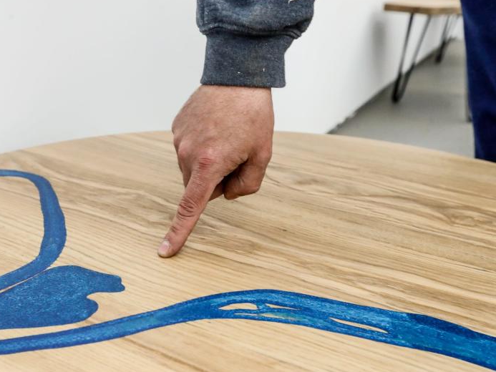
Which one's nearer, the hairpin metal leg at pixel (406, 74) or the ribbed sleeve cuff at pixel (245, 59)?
the ribbed sleeve cuff

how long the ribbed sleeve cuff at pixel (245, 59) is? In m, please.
0.1 m

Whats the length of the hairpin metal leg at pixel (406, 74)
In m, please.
0.3 m

